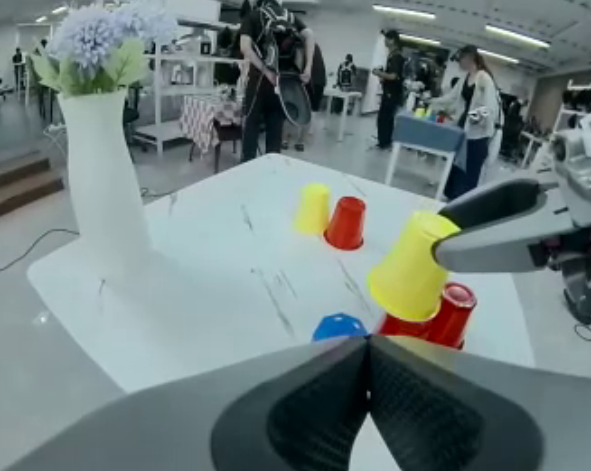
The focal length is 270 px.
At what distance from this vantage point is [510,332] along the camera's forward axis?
0.31 m

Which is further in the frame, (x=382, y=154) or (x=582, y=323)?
(x=382, y=154)

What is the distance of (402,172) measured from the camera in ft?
10.06

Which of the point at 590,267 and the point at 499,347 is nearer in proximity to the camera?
the point at 590,267

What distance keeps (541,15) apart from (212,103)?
4.86m

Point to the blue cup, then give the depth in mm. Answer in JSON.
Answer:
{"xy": [340, 329], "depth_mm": 237}

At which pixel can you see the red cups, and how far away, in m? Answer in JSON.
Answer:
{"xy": [450, 314], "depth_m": 0.269}

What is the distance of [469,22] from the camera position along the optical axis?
342.3 centimetres

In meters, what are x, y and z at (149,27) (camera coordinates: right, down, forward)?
(-0.149, -0.187, 0.211)

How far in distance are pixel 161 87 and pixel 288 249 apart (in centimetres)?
312.6

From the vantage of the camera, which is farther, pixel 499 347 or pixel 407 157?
pixel 407 157

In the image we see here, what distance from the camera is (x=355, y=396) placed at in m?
0.10

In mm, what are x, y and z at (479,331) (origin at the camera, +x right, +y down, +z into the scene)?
(249, 143, 315)

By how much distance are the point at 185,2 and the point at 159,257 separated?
3.48m

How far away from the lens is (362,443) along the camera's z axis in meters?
0.22

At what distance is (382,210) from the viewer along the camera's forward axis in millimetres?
606

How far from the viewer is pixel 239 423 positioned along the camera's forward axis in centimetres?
6.3

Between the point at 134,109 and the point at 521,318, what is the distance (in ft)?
10.86

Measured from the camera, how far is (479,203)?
8.00 inches

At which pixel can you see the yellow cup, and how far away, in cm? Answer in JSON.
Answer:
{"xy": [409, 271], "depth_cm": 20.3}
